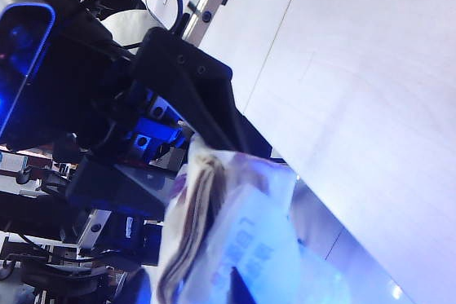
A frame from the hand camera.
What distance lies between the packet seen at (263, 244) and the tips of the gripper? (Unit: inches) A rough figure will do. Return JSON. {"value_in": 1}
